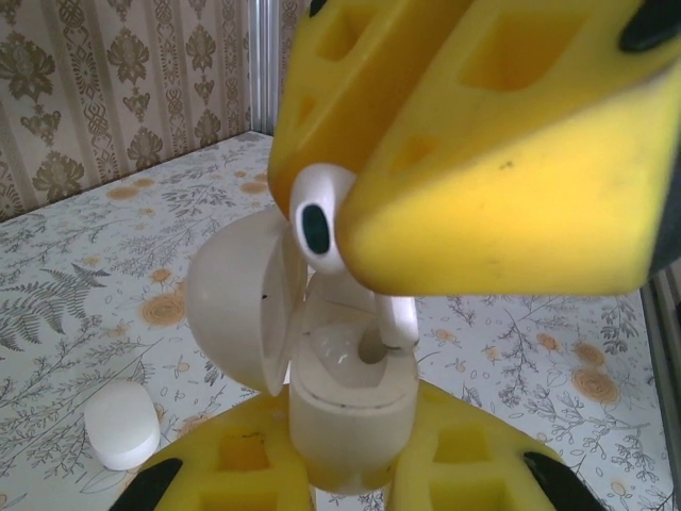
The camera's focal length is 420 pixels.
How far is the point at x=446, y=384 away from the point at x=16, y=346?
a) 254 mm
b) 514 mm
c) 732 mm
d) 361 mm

d

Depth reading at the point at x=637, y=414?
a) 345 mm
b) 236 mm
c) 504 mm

a

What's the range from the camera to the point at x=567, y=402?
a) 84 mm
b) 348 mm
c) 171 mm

b

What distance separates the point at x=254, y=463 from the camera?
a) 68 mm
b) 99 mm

a

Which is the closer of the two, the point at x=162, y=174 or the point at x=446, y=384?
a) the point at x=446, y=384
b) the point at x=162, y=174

a

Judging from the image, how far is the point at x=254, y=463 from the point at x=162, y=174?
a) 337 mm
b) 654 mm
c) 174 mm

b

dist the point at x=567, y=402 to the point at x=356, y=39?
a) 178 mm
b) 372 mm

b

